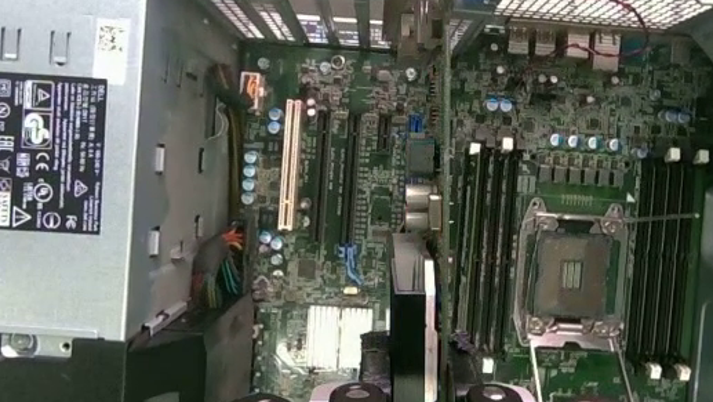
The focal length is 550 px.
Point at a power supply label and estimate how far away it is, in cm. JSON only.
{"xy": [40, 171], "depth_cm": 22.3}
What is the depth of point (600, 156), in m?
0.376
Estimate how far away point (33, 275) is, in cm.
22.4
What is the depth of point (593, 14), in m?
0.317
